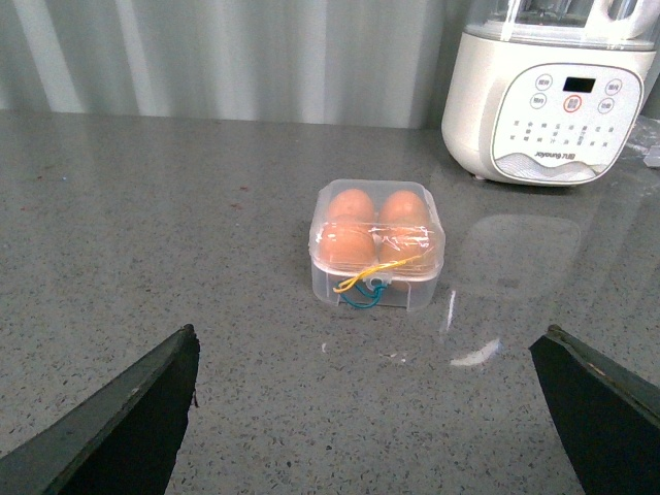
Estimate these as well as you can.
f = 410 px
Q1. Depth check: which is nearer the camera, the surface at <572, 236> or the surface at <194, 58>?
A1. the surface at <572, 236>

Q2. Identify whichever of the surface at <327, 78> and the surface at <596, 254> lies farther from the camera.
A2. the surface at <327, 78>

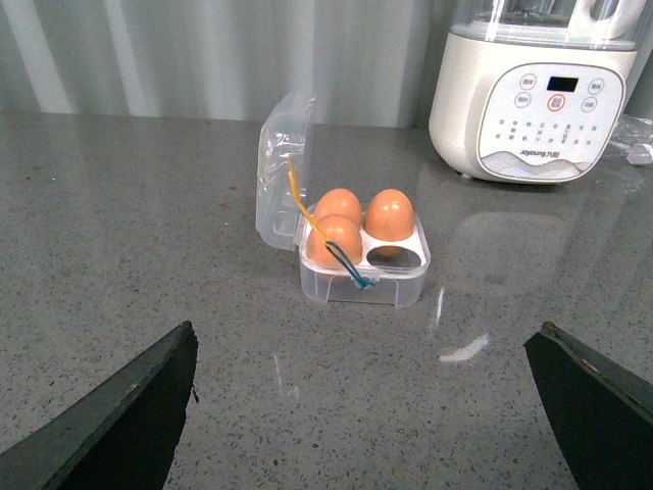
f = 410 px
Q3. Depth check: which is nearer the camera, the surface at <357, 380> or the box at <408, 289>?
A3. the surface at <357, 380>

